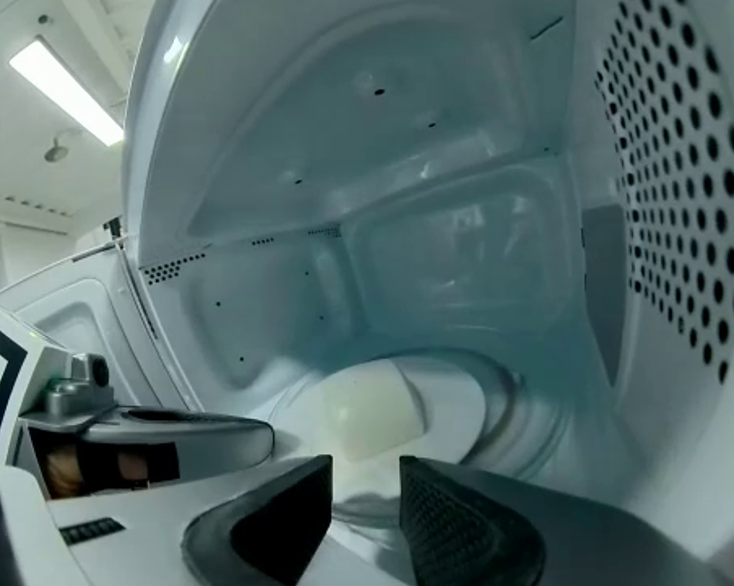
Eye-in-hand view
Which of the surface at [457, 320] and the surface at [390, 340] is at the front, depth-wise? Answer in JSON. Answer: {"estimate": "surface at [457, 320]"}
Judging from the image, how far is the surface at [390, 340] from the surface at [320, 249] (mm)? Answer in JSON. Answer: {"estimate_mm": 163}
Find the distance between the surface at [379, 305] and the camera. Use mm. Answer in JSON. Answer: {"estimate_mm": 372}
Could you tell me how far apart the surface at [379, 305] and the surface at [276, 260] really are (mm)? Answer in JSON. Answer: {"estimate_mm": 162}
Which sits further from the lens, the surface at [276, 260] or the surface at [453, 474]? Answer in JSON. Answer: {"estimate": "surface at [276, 260]"}
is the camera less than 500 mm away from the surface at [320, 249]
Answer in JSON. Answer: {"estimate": true}
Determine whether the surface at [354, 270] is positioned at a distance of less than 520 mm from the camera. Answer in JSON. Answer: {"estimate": true}
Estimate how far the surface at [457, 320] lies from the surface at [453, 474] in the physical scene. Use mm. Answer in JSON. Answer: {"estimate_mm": 240}
